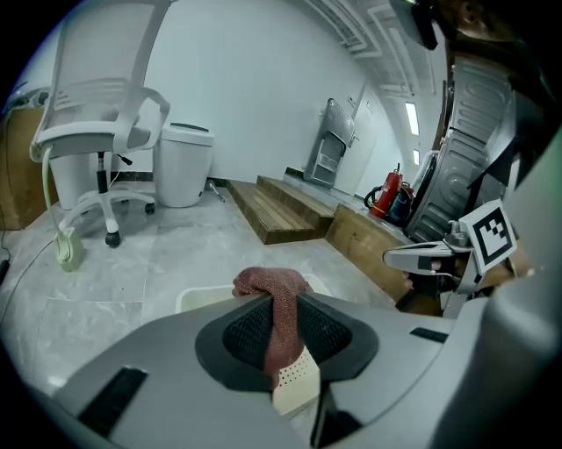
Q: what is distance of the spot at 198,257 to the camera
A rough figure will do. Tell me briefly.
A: The distance from the camera to the spot at 198,257 is 0.47 metres.
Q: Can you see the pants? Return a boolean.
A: False
